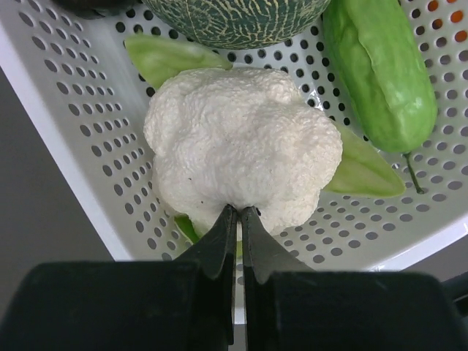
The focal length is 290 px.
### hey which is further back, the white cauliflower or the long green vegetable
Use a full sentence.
Between the long green vegetable and the white cauliflower, the one that lies farther from the camera is the long green vegetable.

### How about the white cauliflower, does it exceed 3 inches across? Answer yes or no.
yes

